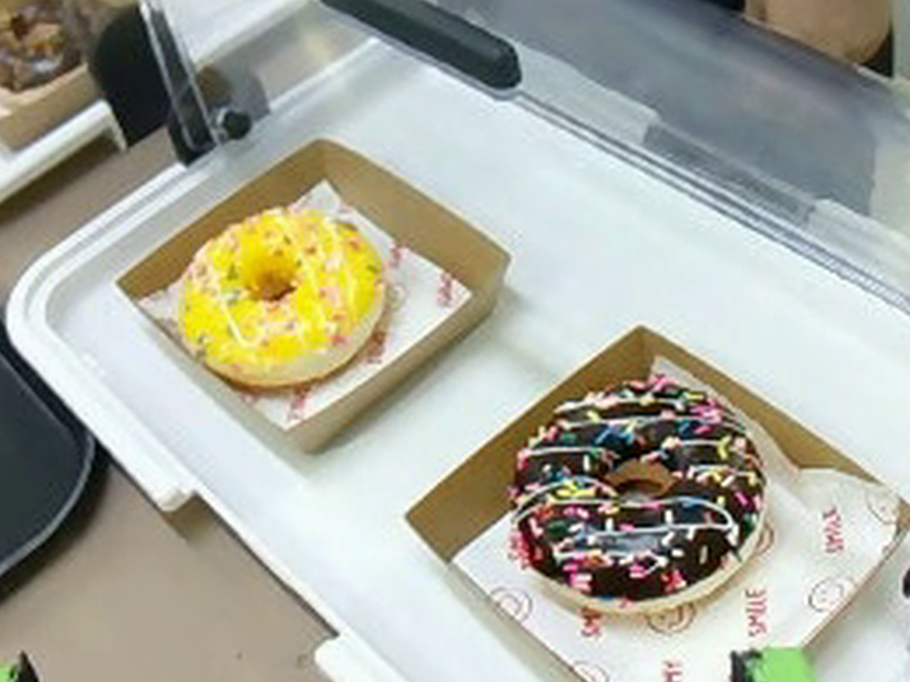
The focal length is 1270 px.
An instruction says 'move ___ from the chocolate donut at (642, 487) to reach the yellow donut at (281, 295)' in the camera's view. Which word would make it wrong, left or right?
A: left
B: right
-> B
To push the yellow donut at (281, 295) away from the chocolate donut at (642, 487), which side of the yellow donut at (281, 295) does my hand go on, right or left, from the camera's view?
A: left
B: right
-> B
